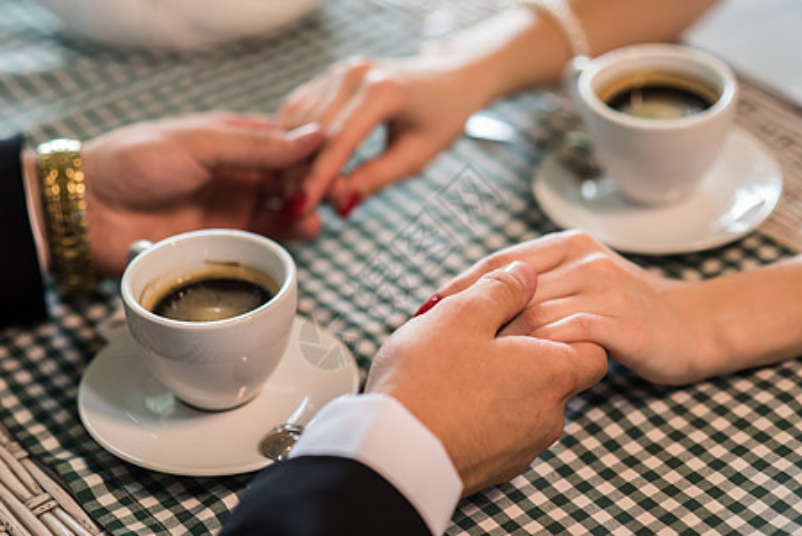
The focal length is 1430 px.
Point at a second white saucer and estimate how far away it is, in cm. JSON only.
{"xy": [197, 431], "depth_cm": 67.3}
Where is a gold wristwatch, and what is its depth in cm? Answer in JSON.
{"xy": [66, 215], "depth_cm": 78.2}
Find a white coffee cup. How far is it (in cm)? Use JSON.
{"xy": [215, 342], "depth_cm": 64.8}
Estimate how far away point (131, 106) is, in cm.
94.6
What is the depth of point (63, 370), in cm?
73.7
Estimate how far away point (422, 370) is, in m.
0.62
